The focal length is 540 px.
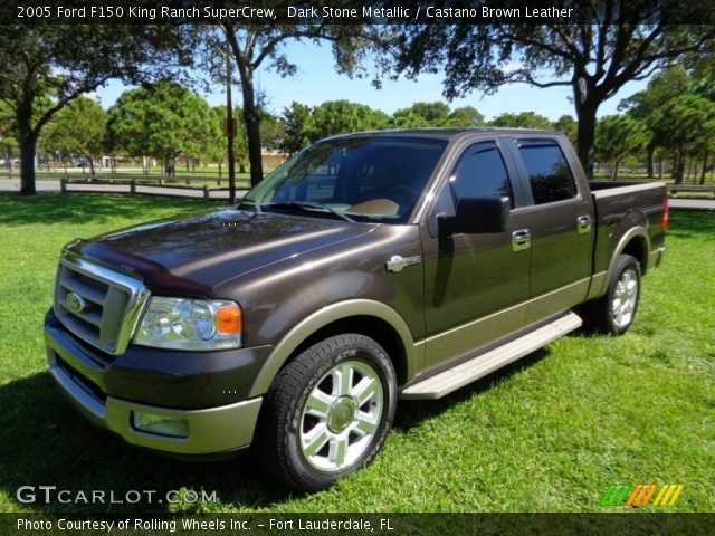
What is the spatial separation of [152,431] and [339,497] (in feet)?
3.30

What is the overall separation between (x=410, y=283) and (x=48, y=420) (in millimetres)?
2478

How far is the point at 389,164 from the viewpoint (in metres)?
3.62

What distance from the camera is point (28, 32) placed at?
16422mm

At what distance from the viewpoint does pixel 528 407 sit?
376cm

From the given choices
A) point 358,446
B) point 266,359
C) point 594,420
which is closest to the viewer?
point 266,359

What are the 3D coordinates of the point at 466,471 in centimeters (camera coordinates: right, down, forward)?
(61, 114, 304)

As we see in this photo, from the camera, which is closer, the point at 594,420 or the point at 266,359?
the point at 266,359

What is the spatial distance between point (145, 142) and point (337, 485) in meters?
48.5

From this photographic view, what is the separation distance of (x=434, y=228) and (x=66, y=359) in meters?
2.14

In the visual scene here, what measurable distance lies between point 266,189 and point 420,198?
140 cm

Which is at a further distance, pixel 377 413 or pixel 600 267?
pixel 600 267

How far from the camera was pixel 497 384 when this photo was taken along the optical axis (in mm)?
4137

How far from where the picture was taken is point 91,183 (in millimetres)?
30297

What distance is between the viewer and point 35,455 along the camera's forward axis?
3104mm

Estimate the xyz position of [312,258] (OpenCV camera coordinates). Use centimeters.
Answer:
(-22, -5, 270)

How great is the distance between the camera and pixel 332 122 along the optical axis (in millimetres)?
52438

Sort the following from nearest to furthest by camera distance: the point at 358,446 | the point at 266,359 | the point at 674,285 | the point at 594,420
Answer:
1. the point at 266,359
2. the point at 358,446
3. the point at 594,420
4. the point at 674,285

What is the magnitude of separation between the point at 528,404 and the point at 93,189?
1090 inches

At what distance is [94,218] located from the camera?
14.7 m

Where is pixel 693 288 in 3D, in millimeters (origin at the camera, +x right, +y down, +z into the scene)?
(4418, 272, 7168)

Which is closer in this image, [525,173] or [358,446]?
[358,446]

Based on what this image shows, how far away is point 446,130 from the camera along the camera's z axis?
155 inches
